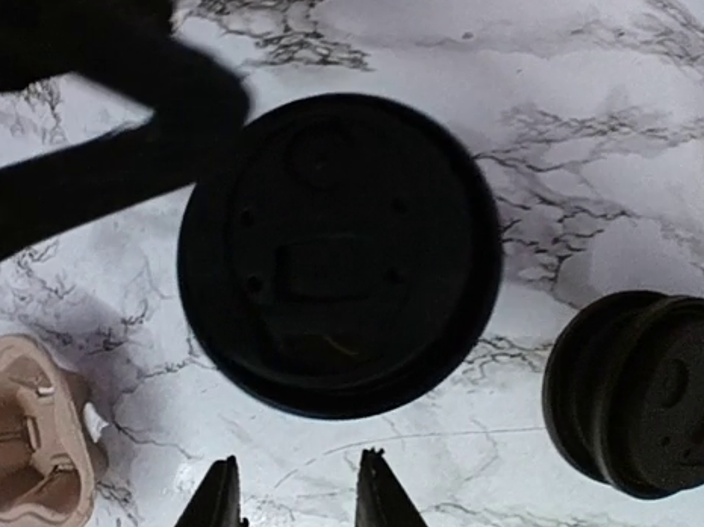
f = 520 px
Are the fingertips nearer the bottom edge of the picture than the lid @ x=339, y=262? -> Yes.
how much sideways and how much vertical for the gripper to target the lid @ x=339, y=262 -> Right 0.010 m, up 0.024 m.
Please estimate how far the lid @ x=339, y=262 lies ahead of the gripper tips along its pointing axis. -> 0.044 m.
